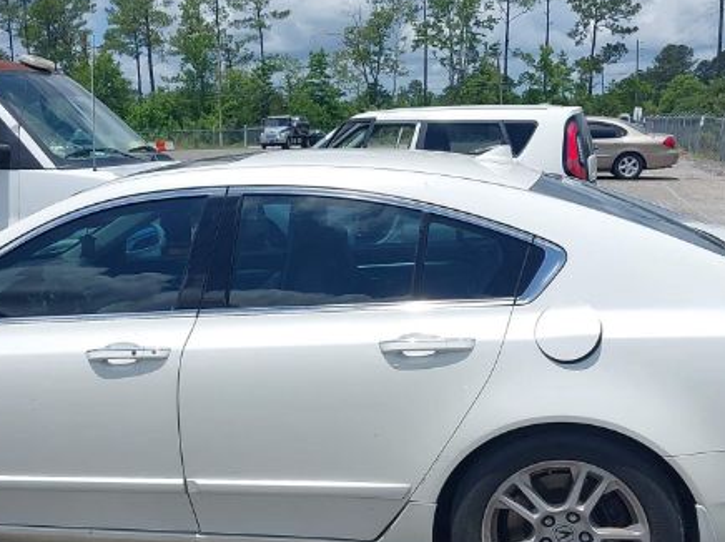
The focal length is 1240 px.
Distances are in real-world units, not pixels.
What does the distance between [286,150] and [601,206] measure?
141cm

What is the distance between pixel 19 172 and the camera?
25.7 ft

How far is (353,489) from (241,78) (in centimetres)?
5426

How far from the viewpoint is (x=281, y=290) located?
440 cm

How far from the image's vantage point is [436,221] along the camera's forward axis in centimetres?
436

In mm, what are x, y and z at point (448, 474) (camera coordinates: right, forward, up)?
(290, 4188, -689)

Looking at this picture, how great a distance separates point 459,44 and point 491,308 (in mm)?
53535

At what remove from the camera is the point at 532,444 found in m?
4.11

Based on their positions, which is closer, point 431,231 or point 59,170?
point 431,231

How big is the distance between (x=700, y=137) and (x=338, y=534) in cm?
4457

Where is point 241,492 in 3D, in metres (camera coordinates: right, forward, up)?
(-0.42, 4.32, -0.78)

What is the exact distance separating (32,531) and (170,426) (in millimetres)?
752

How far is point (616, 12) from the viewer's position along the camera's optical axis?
6463 cm

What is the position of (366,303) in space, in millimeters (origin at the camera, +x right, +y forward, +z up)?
(14, 4312, -113)

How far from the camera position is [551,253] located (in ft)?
14.0

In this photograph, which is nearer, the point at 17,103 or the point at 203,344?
the point at 203,344

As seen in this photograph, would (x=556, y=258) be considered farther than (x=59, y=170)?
No

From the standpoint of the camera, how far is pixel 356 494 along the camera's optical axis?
14.0ft

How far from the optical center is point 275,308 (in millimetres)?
4367

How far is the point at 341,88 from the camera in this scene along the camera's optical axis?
59051 mm

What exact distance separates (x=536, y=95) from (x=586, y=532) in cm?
4448
